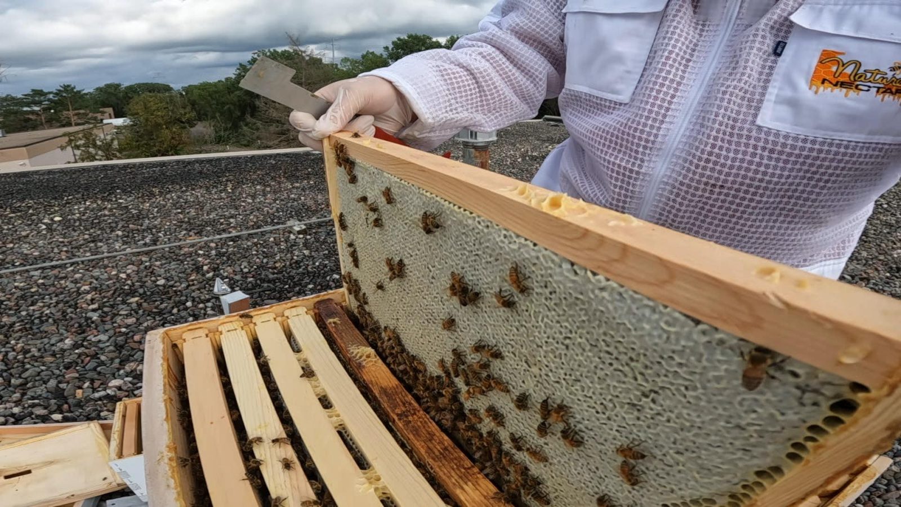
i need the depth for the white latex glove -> roughly 0.636 m
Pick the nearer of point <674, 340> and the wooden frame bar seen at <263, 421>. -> point <674, 340>
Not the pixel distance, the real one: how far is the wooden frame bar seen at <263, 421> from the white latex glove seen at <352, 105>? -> roughly 0.338 m
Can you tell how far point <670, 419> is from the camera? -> roughly 0.342 m
